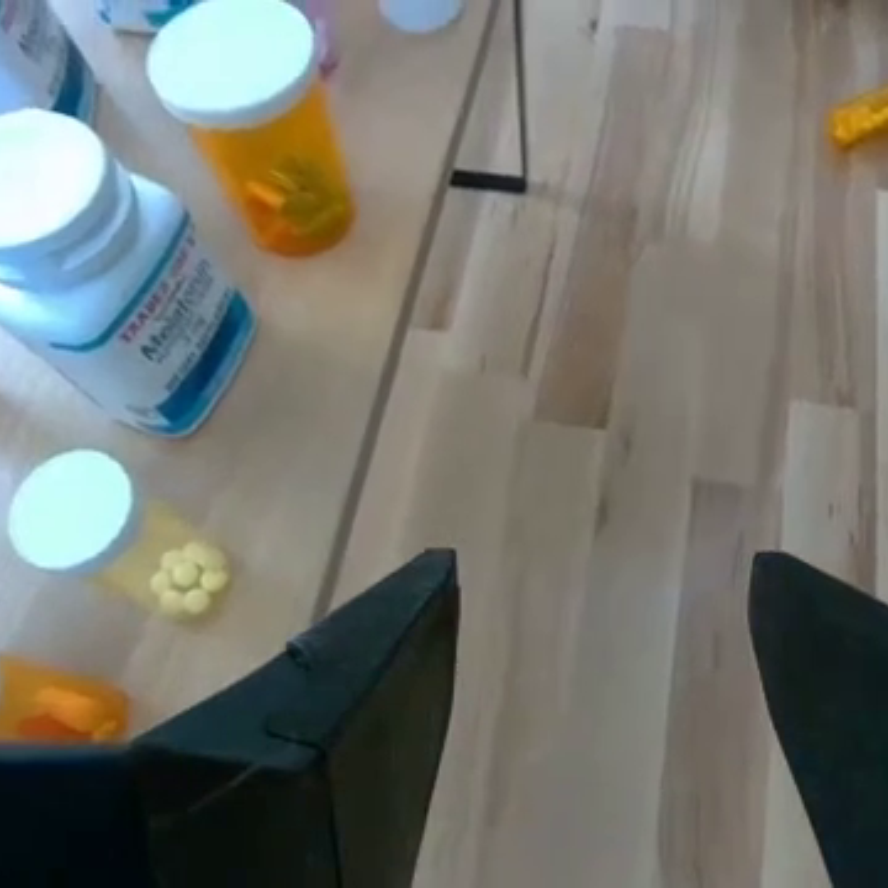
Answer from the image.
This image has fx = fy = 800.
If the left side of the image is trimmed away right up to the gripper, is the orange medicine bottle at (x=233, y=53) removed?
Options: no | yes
yes

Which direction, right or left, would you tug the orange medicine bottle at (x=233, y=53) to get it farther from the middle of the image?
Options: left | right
left

